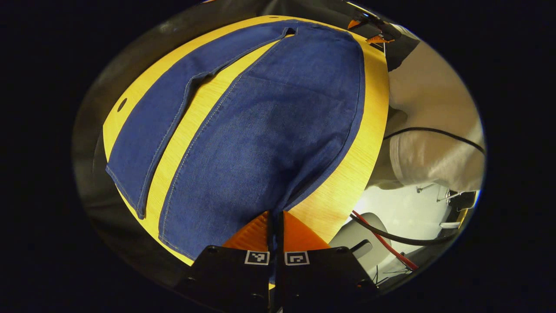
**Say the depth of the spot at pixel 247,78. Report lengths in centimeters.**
17.2 cm

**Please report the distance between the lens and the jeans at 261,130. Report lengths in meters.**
0.152 m

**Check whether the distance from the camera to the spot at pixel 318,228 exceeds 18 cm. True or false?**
false

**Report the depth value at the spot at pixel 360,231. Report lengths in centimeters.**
37.9 cm

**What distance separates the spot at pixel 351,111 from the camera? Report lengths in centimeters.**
15.5 cm

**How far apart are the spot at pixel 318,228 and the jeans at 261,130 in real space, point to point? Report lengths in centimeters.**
14.3 cm

